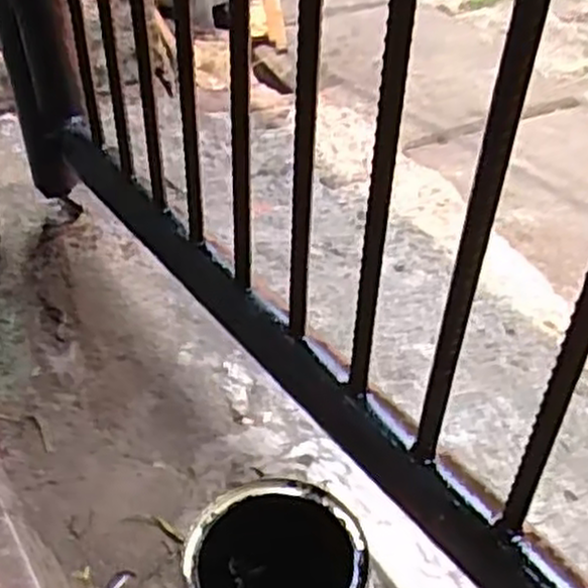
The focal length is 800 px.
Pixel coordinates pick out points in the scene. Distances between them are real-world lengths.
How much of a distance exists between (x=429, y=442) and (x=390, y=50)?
0.722 ft

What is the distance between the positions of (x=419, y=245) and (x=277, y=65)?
0.93m

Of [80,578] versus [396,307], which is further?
[396,307]

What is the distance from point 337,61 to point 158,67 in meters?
0.48

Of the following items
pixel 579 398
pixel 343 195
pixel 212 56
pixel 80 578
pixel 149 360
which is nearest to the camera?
pixel 80 578

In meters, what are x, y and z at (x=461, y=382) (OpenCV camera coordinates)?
(0.175, 0.094, 0.853)

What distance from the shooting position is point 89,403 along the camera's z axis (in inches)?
27.46

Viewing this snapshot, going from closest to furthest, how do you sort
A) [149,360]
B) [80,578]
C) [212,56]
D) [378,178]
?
[378,178]
[80,578]
[149,360]
[212,56]

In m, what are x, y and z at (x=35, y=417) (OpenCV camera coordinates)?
(-0.234, 0.111, 0.705)

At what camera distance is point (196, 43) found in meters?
1.92

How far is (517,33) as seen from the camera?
32.1cm

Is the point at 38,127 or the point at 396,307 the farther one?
the point at 396,307

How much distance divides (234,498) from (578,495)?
42.4 centimetres

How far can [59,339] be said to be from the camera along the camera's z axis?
78.4 cm

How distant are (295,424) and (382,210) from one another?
320 mm

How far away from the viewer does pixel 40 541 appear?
576 millimetres

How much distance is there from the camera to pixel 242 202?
55.8 cm

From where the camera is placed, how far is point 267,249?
3.272ft

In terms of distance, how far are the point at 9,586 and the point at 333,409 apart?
23.9cm

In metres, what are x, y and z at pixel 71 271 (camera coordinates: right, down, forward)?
(-0.232, -0.023, 0.822)

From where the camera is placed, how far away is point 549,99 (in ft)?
6.44

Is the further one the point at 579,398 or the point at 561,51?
the point at 561,51

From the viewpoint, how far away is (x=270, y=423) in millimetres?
695
